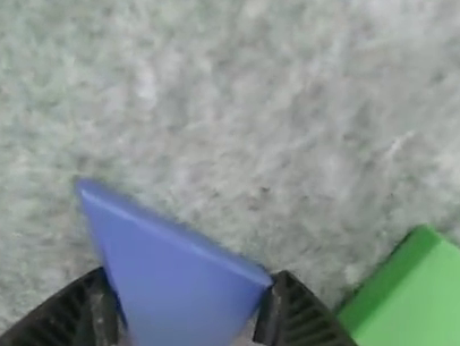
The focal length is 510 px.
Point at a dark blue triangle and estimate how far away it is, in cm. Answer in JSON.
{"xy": [171, 283], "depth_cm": 10.9}
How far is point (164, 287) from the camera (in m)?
0.109
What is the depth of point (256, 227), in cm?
11.2
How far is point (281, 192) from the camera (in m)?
0.108
